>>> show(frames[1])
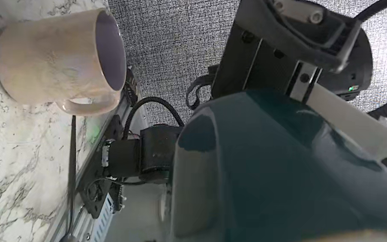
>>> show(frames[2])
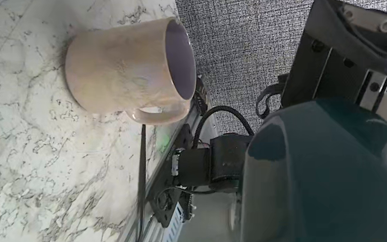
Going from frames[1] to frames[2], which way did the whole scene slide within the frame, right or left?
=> right
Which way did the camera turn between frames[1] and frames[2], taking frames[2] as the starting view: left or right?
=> right
